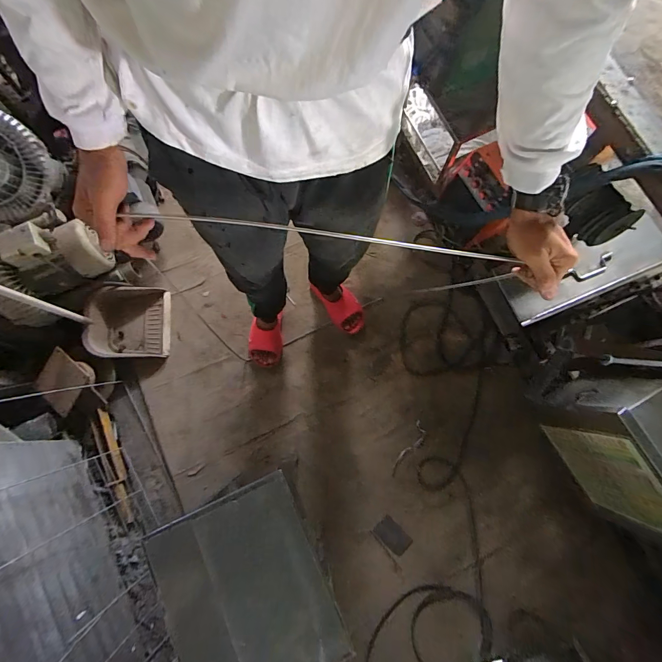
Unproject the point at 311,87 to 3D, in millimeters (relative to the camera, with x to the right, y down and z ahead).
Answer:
(-17, -209, 304)

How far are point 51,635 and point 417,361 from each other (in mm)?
1179

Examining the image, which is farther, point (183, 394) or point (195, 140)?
point (183, 394)

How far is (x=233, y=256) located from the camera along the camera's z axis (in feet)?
2.20

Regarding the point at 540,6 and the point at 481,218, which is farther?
the point at 481,218

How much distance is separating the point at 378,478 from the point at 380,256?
0.80 meters

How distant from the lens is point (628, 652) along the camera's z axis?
1.22 meters

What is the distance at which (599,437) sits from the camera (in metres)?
0.72

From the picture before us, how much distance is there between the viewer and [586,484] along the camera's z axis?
34.55 inches

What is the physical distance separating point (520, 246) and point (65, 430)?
1.47m

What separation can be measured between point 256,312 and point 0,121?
983mm

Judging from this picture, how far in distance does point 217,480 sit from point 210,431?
15.8 cm

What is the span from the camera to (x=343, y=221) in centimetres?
60.4

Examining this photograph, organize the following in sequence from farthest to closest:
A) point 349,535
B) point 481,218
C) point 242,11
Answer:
point 349,535, point 481,218, point 242,11

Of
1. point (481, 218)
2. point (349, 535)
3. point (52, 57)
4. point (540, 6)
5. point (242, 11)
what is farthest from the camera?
point (349, 535)

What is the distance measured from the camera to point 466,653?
1.12 m

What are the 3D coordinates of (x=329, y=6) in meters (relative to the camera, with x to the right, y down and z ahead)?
(-0.001, -0.218, 0.238)

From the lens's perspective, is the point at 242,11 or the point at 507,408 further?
the point at 507,408

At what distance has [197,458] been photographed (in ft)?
3.84

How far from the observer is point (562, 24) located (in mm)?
297

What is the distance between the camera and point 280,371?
4.140 ft

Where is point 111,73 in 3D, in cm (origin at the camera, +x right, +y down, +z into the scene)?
(-23.5, -27.6, 37.9)

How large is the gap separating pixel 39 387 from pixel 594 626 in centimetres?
208.0
